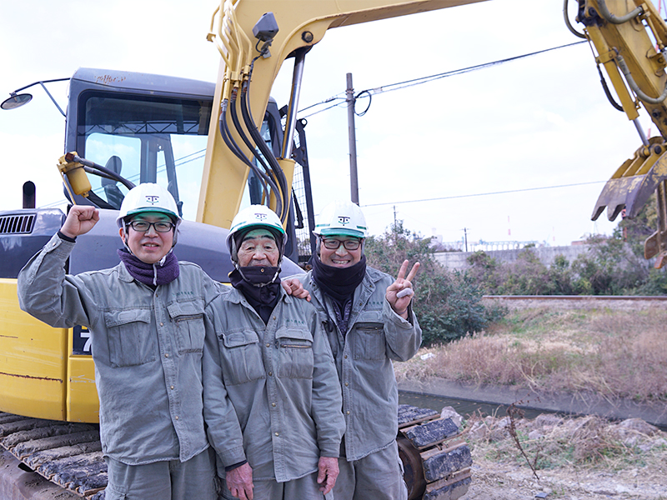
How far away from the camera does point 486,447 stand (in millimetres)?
6601

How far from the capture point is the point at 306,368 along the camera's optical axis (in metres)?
2.55

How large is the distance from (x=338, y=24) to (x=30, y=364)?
3.69 meters

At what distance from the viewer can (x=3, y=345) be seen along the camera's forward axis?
3.58 m

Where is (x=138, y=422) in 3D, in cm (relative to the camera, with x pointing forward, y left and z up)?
(236, 79, -69)

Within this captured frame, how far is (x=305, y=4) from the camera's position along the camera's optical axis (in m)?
4.99

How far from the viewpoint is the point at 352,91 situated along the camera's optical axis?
17686 mm

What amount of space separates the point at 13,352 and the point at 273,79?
285cm

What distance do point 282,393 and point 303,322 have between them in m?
0.34

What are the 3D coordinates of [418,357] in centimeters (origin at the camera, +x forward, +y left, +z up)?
(1230, -178, -226)

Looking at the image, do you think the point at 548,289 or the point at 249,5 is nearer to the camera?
the point at 249,5

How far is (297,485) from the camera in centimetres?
250

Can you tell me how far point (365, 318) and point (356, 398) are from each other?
378 millimetres

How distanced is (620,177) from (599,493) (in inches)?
113

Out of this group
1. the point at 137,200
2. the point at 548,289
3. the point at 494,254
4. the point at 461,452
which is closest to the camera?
the point at 137,200

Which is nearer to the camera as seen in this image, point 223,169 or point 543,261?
point 223,169

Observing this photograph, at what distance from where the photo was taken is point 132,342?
2414 millimetres

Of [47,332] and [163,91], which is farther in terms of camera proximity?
[163,91]

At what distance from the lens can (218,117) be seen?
4655mm

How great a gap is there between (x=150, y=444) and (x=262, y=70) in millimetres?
3398

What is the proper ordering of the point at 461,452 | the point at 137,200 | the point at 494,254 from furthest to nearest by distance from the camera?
the point at 494,254 → the point at 461,452 → the point at 137,200

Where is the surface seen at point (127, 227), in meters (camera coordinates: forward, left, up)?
(2.54, 0.89, 0.10)

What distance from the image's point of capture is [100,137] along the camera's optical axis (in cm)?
460
